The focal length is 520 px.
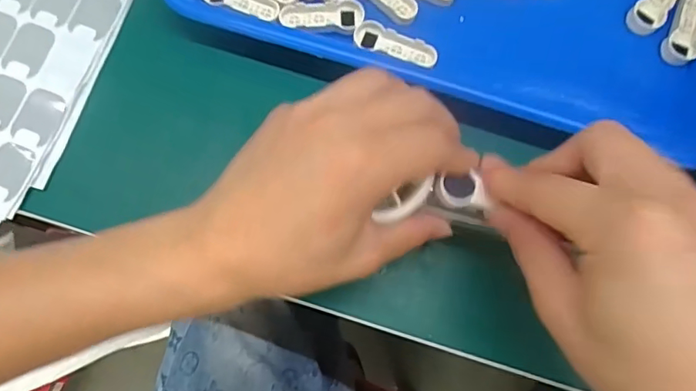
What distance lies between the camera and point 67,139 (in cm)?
30.2

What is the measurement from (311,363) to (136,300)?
1.065 feet

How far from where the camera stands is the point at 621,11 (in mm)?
338

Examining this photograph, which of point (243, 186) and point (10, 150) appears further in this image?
point (10, 150)

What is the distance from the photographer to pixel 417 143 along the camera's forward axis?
21.3cm

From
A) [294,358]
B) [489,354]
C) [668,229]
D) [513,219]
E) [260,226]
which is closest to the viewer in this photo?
[668,229]

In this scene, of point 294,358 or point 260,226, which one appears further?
point 294,358

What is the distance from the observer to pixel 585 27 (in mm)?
339

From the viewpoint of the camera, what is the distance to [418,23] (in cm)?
32.8

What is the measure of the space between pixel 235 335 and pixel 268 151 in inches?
11.37

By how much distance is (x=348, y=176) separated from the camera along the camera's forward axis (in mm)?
202

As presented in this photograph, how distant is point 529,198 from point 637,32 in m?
0.178

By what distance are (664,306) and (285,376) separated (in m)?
0.363

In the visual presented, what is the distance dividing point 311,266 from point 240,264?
0.029 metres

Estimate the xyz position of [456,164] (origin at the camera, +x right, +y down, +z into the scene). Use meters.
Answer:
(0.048, -0.013, 0.240)

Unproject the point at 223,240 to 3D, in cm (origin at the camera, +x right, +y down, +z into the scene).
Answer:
(-5.1, 1.8, 21.0)

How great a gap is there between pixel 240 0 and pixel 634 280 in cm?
26.1

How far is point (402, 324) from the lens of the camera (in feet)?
0.952

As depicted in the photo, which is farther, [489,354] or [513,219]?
[489,354]

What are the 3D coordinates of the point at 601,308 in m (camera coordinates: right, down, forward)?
(0.088, 0.040, 0.190)

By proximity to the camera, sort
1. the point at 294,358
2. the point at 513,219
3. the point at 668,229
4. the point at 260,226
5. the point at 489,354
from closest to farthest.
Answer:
1. the point at 668,229
2. the point at 260,226
3. the point at 513,219
4. the point at 489,354
5. the point at 294,358

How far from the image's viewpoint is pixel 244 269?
8.21 inches

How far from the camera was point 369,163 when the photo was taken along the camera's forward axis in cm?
20.3
